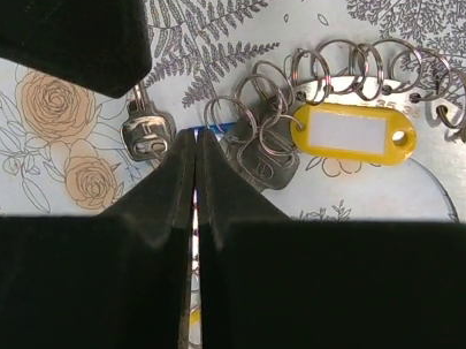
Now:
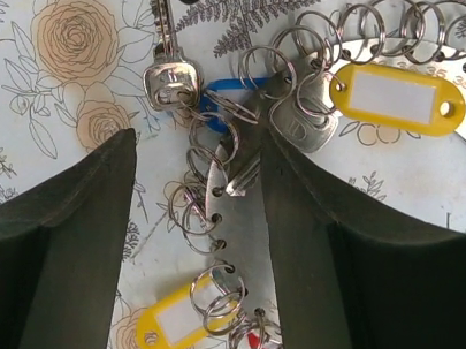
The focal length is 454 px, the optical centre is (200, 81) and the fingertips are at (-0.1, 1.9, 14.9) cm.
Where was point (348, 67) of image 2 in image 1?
[304, 108]
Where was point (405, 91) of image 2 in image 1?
[359, 125]
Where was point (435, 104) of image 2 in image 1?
[388, 134]
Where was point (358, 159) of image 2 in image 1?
[325, 190]
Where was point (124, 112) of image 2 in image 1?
[107, 164]
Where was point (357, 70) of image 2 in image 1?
[312, 110]
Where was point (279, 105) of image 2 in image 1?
[245, 147]
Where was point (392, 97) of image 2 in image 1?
[347, 132]
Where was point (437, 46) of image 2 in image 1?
[379, 83]
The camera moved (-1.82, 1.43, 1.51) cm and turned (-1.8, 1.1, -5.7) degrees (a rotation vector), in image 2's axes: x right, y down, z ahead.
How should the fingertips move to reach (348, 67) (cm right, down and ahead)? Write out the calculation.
In image 1: (304, 108)
Lens distortion: small
Without the rotation = (304, 108) rotated by (1.8, -1.1, 5.7) degrees = (292, 103)
Parallax in x = 292 - 348 = -56 px
Pixels from centre = 292 - 200 = 92 px
Depth = (focal length · move right - pixels from centre · move ahead) / parallax = (454 · (-1.82) - 92 · 1.51) / (-56) = (-826.28 - 138.92) / (-56) = -965.2 / (-56) = 17.2 cm
Right of the camera = (x - centre x) · depth / focal length = (348 - 200) · 17.2 / 454 = 5.6 cm
Down from the camera = (y - centre y) · depth / focal length = (67 - 81) · 17.2 / 454 = -0.5 cm
Offset = (right, down, depth) - fingertips = (5.6, -0.5, 17.2) - (-0.1, 1.9, 14.9) = (5.7, -2.4, 2.3) cm
Between the fingers? no
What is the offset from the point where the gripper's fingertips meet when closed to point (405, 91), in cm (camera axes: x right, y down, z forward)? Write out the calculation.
In image 1: (359, 125)
Lens distortion: small
Without the rotation = (359, 125) rotated by (1.8, -1.1, 5.7) degrees = (344, 125)
Parallax in x = 344 - 405 = -61 px
Pixels from centre = 344 - 200 = 144 px
Depth = (focal length · move right - pixels from centre · move ahead) / parallax = (454 · (-1.82) - 144 · 1.51) / (-61) = (-826.28 - 217.44) / (-61) = -1043.72 / (-61) = 17.1 cm
Right of the camera = (x - centre x) · depth / focal length = (405 - 200) · 17.1 / 454 = 7.7 cm
Down from the camera = (y - centre y) · depth / focal length = (91 - 81) · 17.1 / 454 = 0.4 cm
Offset = (right, down, depth) - fingertips = (7.7, 0.4, 17.1) - (-0.1, 1.9, 14.9) = (7.8, -1.5, 2.2) cm
Between the fingers? no
